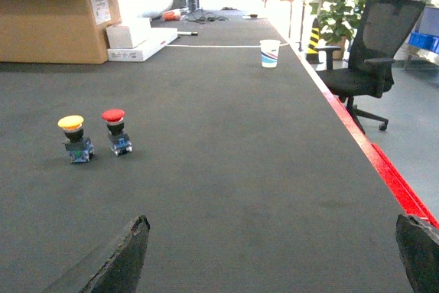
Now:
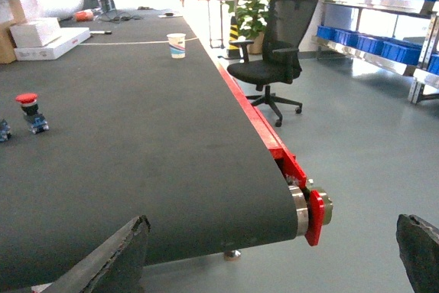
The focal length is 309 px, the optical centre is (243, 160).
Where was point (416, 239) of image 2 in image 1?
on the gripper
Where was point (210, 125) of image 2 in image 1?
[320, 167]
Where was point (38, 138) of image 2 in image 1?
[120, 163]
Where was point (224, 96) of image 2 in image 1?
[330, 123]
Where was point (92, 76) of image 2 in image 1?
[178, 84]
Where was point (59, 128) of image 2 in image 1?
[142, 151]
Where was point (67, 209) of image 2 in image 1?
[147, 286]
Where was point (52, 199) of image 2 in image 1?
hidden
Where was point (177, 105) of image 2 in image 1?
[274, 131]
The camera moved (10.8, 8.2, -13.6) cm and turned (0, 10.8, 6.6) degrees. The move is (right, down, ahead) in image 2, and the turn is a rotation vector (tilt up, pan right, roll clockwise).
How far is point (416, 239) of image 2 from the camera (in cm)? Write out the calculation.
Match in image 1: it moves with the camera, so can't triangulate
Depth by eye ≈ 9.0 cm
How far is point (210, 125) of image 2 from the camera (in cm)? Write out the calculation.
Match in image 1: (320, 167)
Lens distortion: small
Without the rotation = (320, 167) rotated by (0, -10.8, -6.6) degrees = (261, 161)
Disparity in x = 261 − 210 = 51 px
Pixels from centre = 261 − 243 = 18 px
Depth = (focal length × move right − pixels from centre × move ahead) ÷ disparity = (309 × 10.8 − 18 × (-13.6)) ÷ 51 = (3337.2 − (-244.8)) ÷ 51 = 3582 ÷ 51 = 70.2 cm
